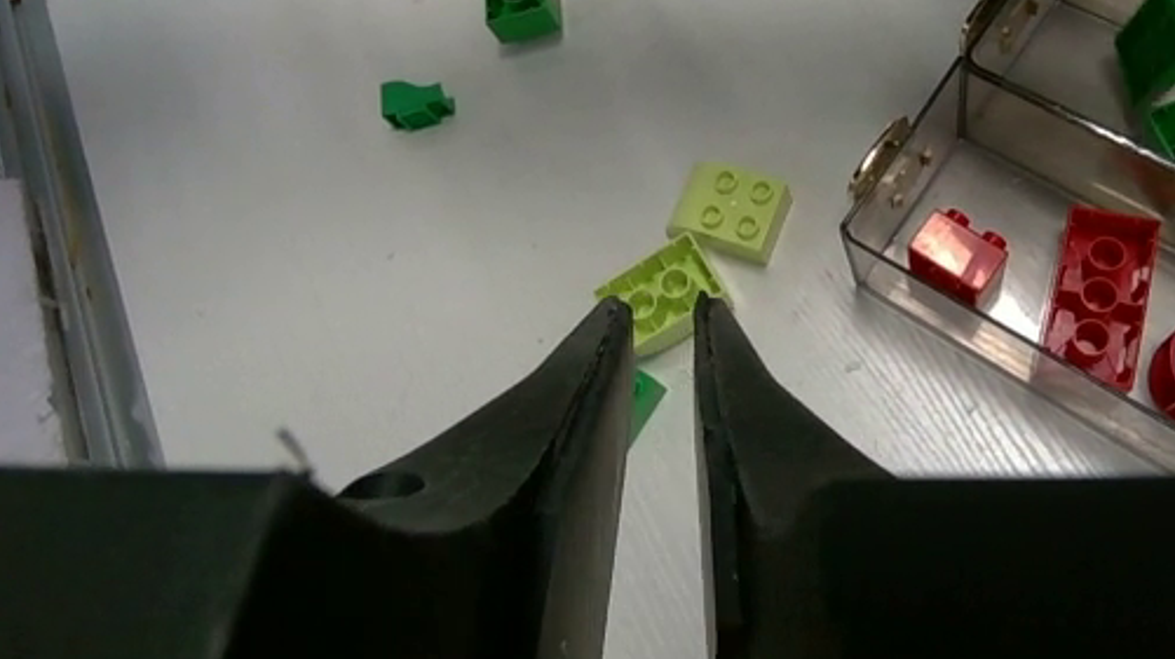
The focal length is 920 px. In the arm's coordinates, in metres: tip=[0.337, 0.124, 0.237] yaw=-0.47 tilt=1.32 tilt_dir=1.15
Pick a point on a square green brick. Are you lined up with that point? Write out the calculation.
Square green brick: at (735, 209)
Going straight down, the gripper lands at: (801, 502)
Error right in the image ≈ -0.021 m
Error up in the image ≈ 0.114 m
Image right, in the arm's axes = (cos(yaw), sin(yaw)) = (cos(-0.47), sin(-0.47)) = (0.892, -0.453)
Image up, in the arm's axes = (-sin(yaw), cos(yaw)) = (0.453, 0.892)
Move = error right × image right + error up × image up = -0.021 × (0.892, -0.453) + 0.114 × (0.453, 0.892) = (0.033, 0.111) m
Target = tip + move = (0.337, 0.124) + (0.033, 0.111) = (0.370, 0.235) m
Length of the move = √(0.033² + 0.111²) = 0.116 m
Lined up (within 0.02 m)? 0.116 ≥ 0.02, so no
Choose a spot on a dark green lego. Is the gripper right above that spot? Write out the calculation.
Dark green lego: at (1173, 34)
Going straight down, the gripper lands at: (801, 502)
Error right in the image ≈ 0.153 m
Error up in the image ≈ 0.163 m
Image right, in the arm's axes = (cos(yaw), sin(yaw)) = (cos(-0.47), sin(-0.47)) = (0.892, -0.453)
Image up, in the arm's axes = (-sin(yaw), cos(yaw)) = (0.453, 0.892)
Move = error right × image right + error up × image up = 0.153 × (0.892, -0.453) + 0.163 × (0.453, 0.892) = (0.210, 0.076) m
Target = tip + move = (0.337, 0.124) + (0.210, 0.076) = (0.547, 0.200) m
Length of the move = √(0.210² + 0.076²) = 0.223 m
Lined up (within 0.02 m)? 0.223 ≥ 0.02, so no
